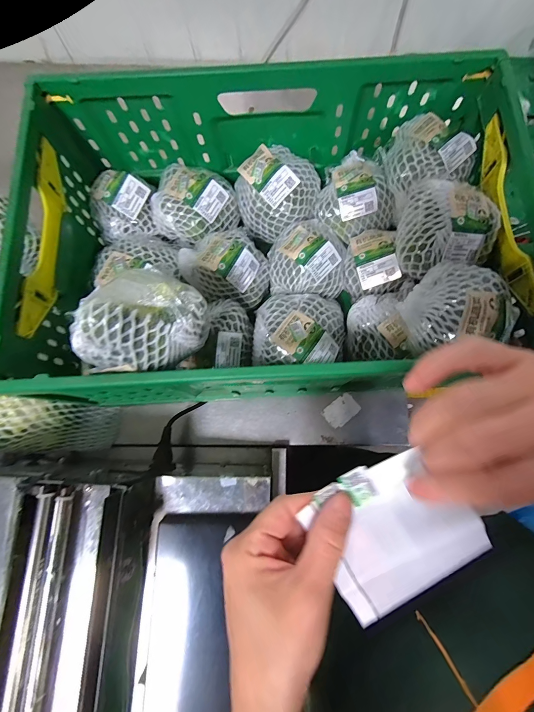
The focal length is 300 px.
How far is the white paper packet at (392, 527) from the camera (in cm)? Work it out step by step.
Endpoints: (340, 596), (475, 511)
True size ≈ 9.7 cm
Size in pixels = sqrt((475 - 340)^2 + (596 - 511)^2) = 160 px
Depth = focal length * true size / size in pixels = 300 * 9.7 / 160 = 18.2 cm
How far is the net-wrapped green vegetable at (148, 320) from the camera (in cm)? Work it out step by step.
Endpoints: (70, 325), (209, 325)
True size ≈ 13.8 cm
Size in pixels = 209 - 70 = 139 px
Depth = focal length * true size / size in pixels = 300 * 13.8 / 139 = 29.8 cm
